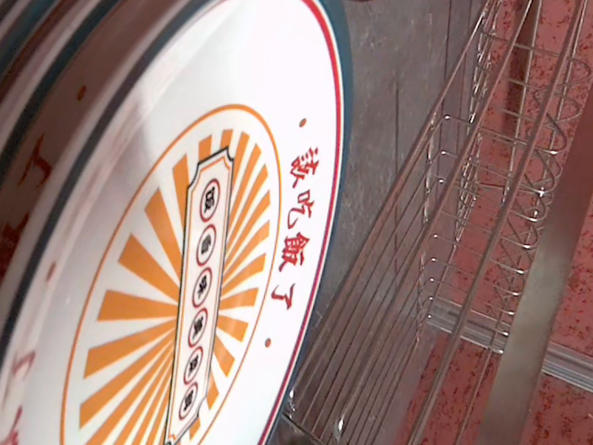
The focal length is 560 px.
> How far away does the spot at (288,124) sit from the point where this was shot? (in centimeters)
Approx. 18.8 centimetres.
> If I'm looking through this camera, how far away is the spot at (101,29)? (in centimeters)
Approx. 9.0 centimetres.
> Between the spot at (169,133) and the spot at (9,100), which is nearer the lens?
The spot at (9,100).
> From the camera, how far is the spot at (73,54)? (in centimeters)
Approx. 8.7 centimetres.
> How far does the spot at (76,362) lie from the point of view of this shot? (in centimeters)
Approx. 11.5 centimetres.
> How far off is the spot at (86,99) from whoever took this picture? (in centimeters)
Approx. 8.5 centimetres.
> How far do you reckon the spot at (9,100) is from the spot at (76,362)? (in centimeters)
Approx. 5.7 centimetres.
